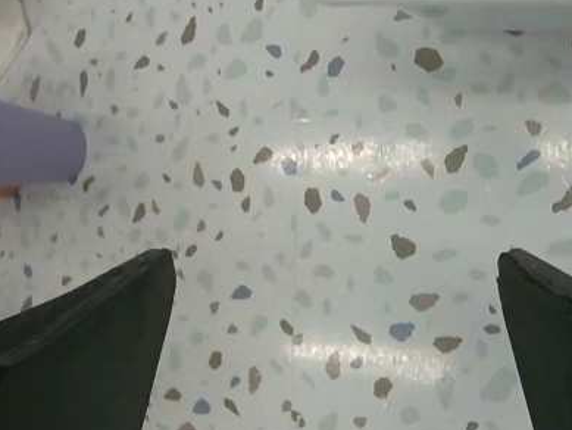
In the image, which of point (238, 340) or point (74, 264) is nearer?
point (238, 340)

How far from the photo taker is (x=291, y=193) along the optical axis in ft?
1.44

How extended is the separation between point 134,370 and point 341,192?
30.1 cm

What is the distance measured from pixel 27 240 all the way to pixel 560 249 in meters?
0.51

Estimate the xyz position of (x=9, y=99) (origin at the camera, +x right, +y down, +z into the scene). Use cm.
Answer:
(-29.0, -12.2, 62.9)

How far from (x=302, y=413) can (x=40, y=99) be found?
1.334 ft

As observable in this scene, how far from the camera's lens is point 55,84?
1.933 ft

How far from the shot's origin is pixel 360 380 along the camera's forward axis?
1.331ft

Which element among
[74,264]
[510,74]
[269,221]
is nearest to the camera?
[510,74]

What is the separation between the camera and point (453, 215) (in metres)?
0.37

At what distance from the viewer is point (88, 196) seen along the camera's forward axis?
56.0 centimetres

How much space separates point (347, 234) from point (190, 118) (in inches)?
6.92

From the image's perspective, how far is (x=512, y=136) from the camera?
0.35 meters

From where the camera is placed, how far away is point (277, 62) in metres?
0.45

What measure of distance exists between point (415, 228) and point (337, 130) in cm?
9.2

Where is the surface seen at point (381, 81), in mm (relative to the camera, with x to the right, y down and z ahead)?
(67, -93, 397)

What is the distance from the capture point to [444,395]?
0.37 meters

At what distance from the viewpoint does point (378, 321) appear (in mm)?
398

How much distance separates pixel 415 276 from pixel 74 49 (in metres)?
0.40

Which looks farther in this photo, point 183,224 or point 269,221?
point 183,224

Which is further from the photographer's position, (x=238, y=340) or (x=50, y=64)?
(x=50, y=64)

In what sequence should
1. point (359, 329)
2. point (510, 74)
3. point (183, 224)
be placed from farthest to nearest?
1. point (183, 224)
2. point (359, 329)
3. point (510, 74)

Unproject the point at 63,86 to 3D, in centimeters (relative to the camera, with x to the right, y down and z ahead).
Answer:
(-21.7, -12.7, 58.2)
